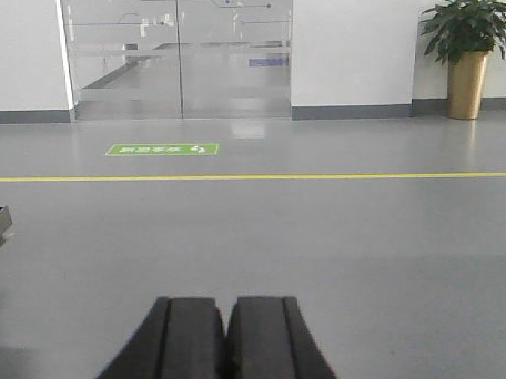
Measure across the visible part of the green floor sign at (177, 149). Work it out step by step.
Actual size ≈ 72.7 cm
Edges: (108, 149), (219, 149)
Size in the image = 219 - 108 = 111 px
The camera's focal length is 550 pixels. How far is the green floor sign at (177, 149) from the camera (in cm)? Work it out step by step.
Distance = focal length · actual size / size in the image = 550 · 72.7 / 111 = 360.2 cm
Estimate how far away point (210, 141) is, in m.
3.715
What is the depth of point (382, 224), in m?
2.379
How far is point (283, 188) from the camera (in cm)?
281.5
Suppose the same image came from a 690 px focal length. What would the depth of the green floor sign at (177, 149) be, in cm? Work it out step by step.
Distance = focal length · actual size / size in the image = 690 · 72.7 / 111 = 451.9 cm
